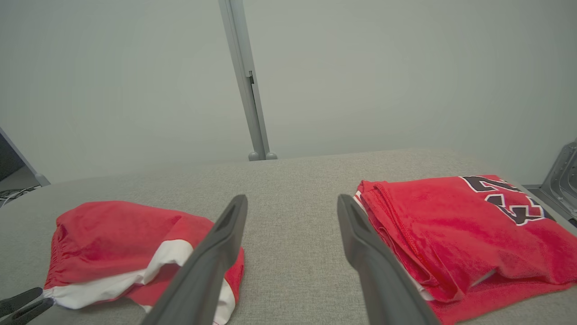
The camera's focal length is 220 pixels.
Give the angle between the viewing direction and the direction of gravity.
~62 deg
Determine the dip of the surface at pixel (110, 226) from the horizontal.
~11 deg
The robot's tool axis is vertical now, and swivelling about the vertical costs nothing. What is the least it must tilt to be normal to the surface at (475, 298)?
~16 deg
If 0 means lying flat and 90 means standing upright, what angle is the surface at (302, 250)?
~0 deg
